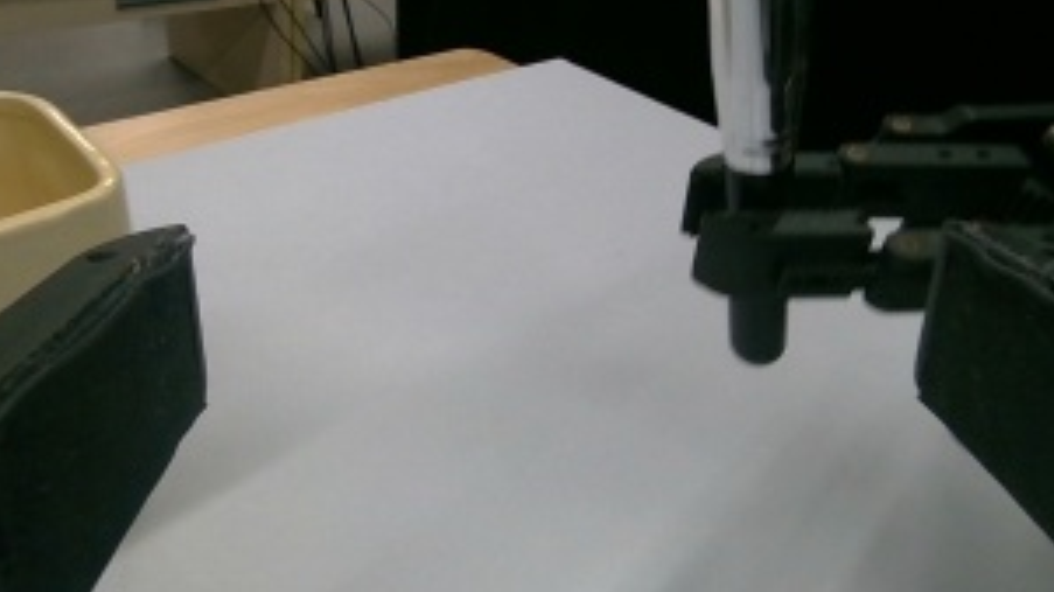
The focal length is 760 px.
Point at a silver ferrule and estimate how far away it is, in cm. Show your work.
Position in the image: (754, 5)
Edge pixels: (712, 68), (803, 68)
Apparent size = 803 - 712 = 91 px
Physical size: about 1.9 cm
Depth = focal length * physical size / apparent size = 760 * 1.9 / 91 = 15.9 cm
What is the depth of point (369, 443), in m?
0.283
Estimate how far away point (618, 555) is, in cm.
25.4
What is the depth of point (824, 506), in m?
0.283
